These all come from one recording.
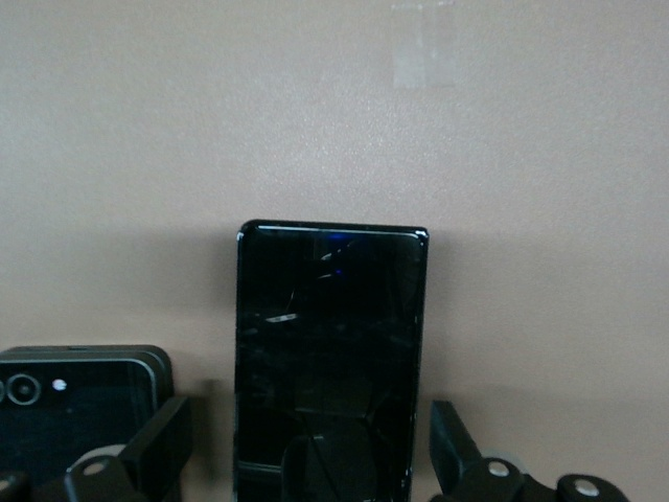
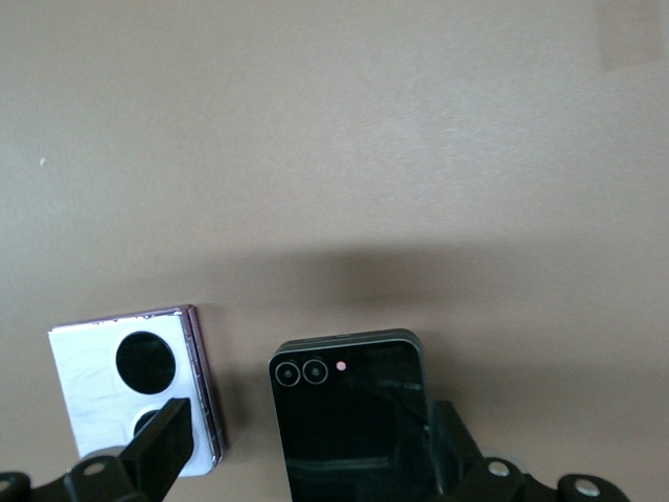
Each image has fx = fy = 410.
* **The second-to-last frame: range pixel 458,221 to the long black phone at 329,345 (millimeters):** 69
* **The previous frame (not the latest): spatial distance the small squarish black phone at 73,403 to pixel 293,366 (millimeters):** 87
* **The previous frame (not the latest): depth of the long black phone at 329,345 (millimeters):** 149
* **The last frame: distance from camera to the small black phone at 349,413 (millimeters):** 188
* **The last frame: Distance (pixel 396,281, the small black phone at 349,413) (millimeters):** 65
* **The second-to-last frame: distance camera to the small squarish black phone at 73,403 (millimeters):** 155
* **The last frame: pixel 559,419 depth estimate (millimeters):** 188
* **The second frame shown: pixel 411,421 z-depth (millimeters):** 185
